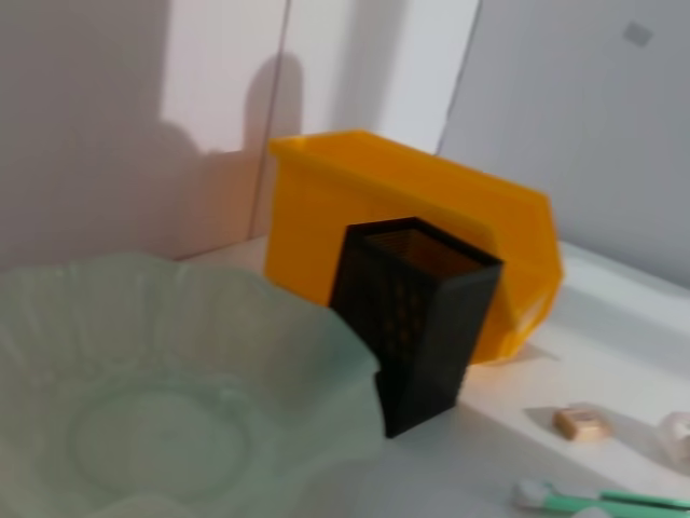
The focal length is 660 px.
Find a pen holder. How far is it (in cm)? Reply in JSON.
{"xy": [422, 313], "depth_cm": 35.9}
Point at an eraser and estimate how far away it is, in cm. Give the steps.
Pixel: (582, 424)
Edges: (552, 424), (607, 424)
Size in pixels = 607 - 552 = 55 px
Physical size ~ 3.5 cm
Depth = focal length * physical size / size in pixels = 660 * 3.5 / 55 = 42.0 cm
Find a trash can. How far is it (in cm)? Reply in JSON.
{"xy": [323, 216], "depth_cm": 49.4}
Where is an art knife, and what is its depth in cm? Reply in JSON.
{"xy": [615, 498], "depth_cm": 37.2}
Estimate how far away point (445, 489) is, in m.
0.36
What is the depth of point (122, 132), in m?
0.45
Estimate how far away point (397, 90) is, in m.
0.76
